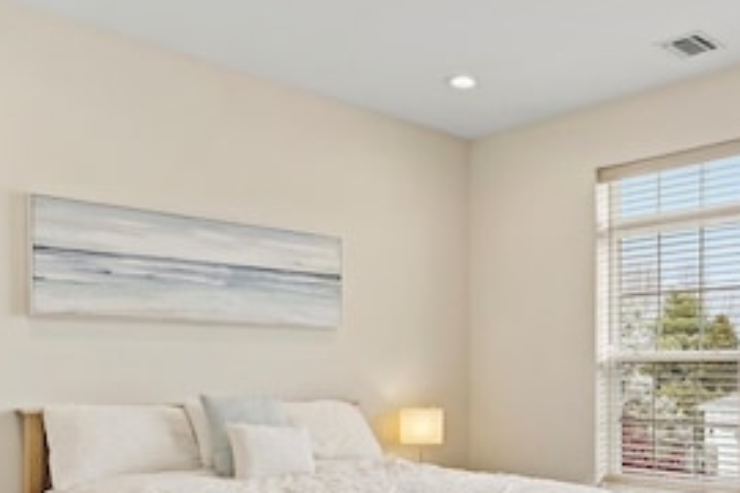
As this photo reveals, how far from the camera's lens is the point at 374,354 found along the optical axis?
467 cm

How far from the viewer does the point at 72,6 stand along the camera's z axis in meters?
3.81

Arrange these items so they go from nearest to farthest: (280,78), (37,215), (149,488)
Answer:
(149,488)
(37,215)
(280,78)

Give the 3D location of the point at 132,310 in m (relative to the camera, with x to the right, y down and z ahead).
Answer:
(-1.02, 0.31, 3.90)

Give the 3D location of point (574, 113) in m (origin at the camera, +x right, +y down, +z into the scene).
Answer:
(1.17, -0.75, 4.62)

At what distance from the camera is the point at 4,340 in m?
3.62

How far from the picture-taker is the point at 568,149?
462cm

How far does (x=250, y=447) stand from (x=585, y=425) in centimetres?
187

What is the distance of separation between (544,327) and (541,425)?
1.90ft

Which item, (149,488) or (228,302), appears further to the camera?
(228,302)

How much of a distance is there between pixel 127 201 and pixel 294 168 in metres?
0.90

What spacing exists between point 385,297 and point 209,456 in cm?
152

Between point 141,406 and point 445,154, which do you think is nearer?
point 141,406

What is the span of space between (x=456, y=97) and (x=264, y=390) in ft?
6.06

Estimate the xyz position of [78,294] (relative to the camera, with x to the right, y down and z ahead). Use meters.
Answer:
(-1.20, 0.23, 3.78)

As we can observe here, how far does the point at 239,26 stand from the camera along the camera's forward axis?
3.85 metres

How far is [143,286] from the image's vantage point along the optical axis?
395 centimetres

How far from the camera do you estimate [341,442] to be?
401 cm

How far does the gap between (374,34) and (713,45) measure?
4.97 ft

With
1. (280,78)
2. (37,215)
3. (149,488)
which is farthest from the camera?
(280,78)

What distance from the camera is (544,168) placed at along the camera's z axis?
15.6 ft

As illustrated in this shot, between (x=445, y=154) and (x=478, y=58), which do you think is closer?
(x=478, y=58)

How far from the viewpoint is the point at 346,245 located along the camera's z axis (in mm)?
4657
